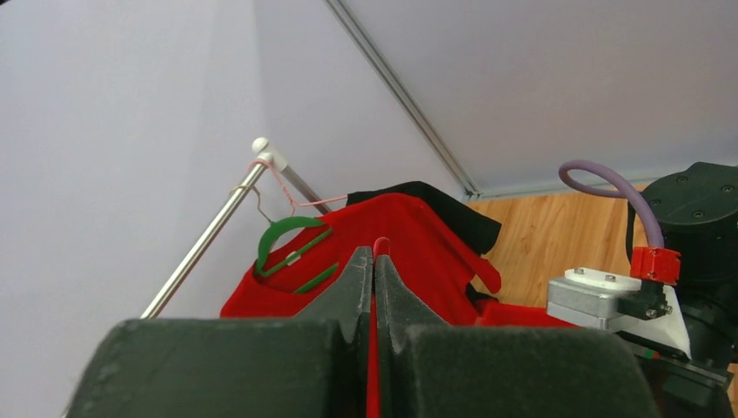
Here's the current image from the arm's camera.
Estimate, in the real 3D scene, the distance from the spot at pixel (x=94, y=160) to the spot at pixel (x=592, y=287).
Answer:
68.2 cm.
Length of the straight line joining the spot at pixel (x=107, y=55) and the spot at pixel (x=398, y=237)?
Answer:
55.6 cm.
Tell me the distance between the spot at pixel (x=345, y=132) and the spot at pixel (x=207, y=142).
Answer:
32.2 cm.
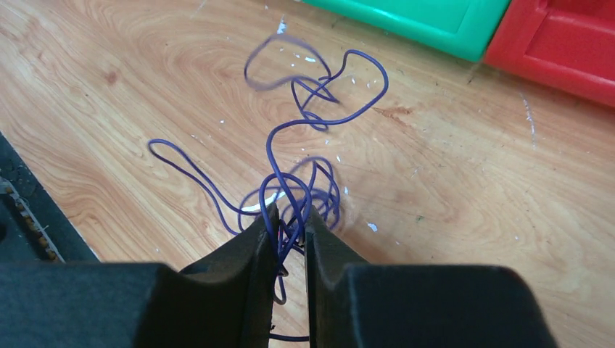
Estimate, in the real 3D scene, the distance from the spot at pixel (x=588, y=209) to the spot at pixel (x=328, y=262).
Answer:
14.5 cm.
Length of the straight line joining the spot at pixel (x=275, y=115) and the spot at pixel (x=328, y=253)?
Answer:
14.8 cm.
Tell me the distance between the spot at pixel (x=457, y=141) and the spot at pixel (x=523, y=138).
Answer:
3.2 cm.
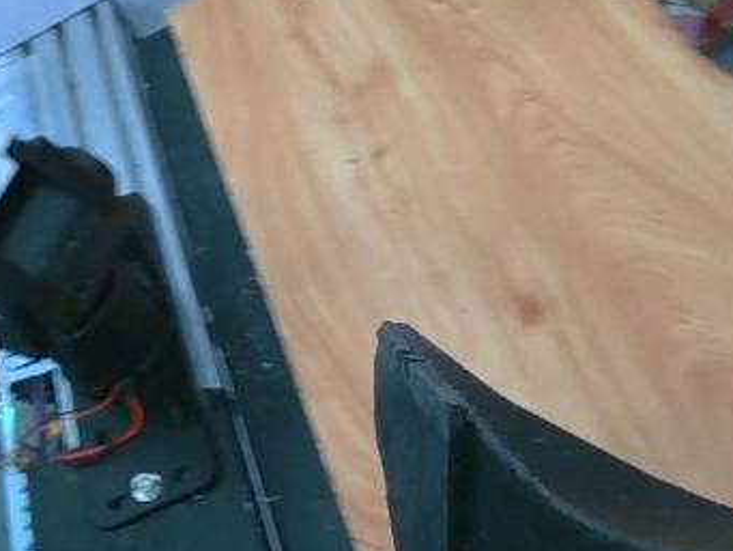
Estimate, in the real 3D scene, the distance from the spot at pixel (x=624, y=123) to the spot at pixel (x=314, y=179).
Answer:
16.5 cm.
Length of the straight line joining the spot at pixel (x=680, y=112) and the spot at pixel (x=112, y=85)?
Answer:
36.5 cm.
Tell me the distance between the spot at pixel (x=463, y=33) and the spot at pixel (x=590, y=252).
Answer:
16.8 cm.
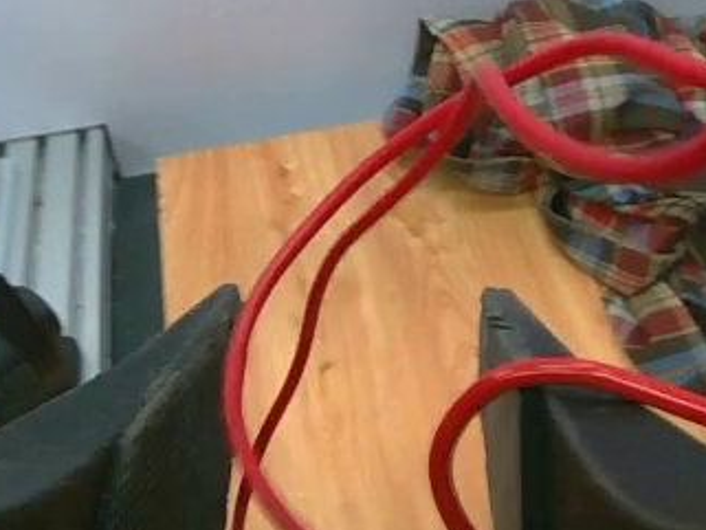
Estimate, in the real 3D scene, the distance from the spot at pixel (x=168, y=111) to the spot at pixel (x=40, y=328).
Answer:
33.7 cm.
Length of the straight line joining the spot at pixel (x=353, y=460) and the spot at pixel (x=339, y=454)?
Answer:
0.8 cm.
Tell me the distance between the spot at pixel (x=69, y=185) and the spot at pixel (x=311, y=91).
Answer:
19.2 cm.
